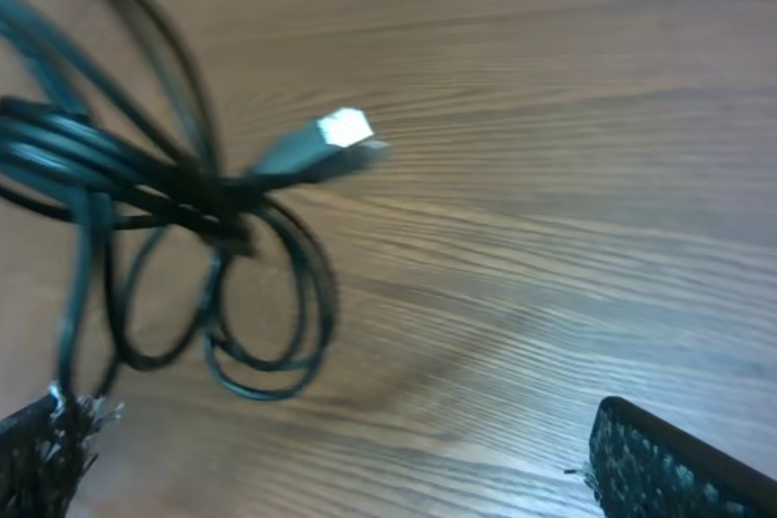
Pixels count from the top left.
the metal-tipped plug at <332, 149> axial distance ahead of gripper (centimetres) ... 8.9
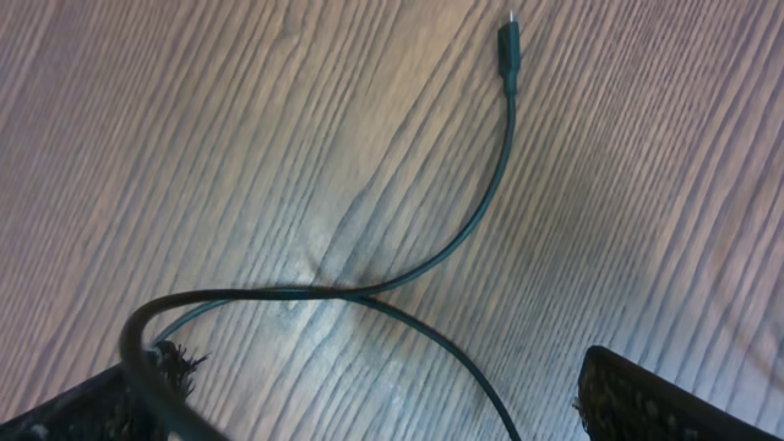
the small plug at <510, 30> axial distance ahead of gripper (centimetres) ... 15.5
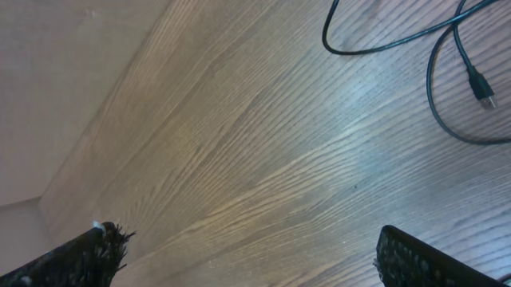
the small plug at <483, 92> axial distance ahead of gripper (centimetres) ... 20.4
